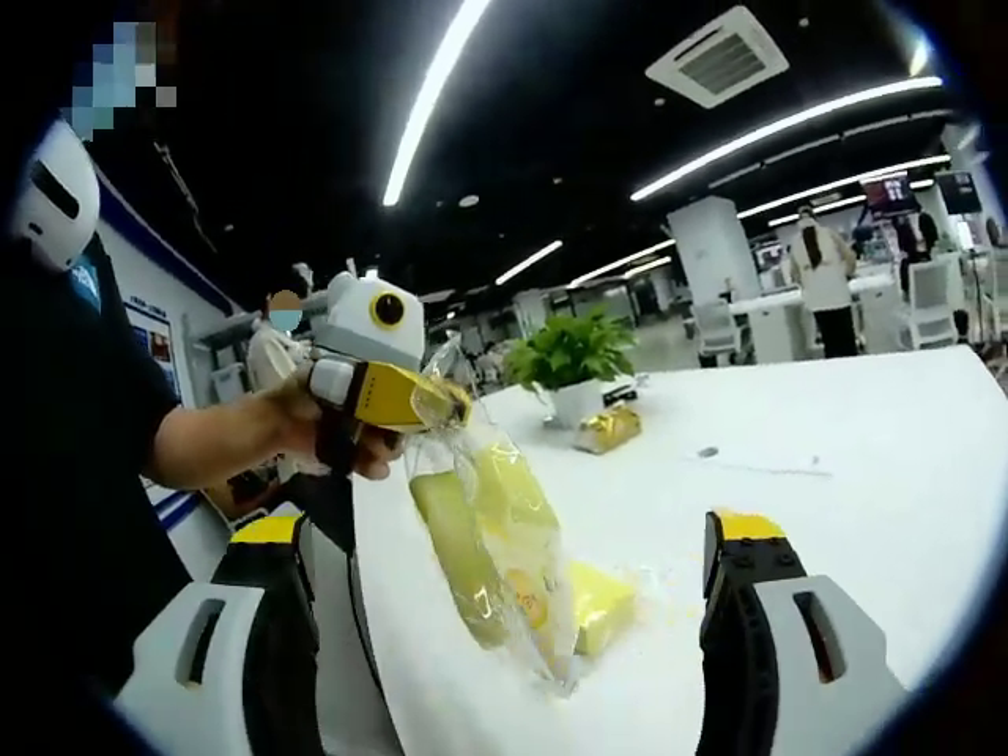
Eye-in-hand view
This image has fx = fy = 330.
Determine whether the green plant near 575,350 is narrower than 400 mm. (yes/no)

yes

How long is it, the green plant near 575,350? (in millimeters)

approximately 368 mm

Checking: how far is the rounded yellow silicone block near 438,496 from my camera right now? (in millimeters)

approximately 100 mm

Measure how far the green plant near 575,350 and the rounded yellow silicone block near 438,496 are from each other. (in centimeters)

approximately 77.2 cm

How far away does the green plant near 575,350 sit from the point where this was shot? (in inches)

approximately 33.1 in

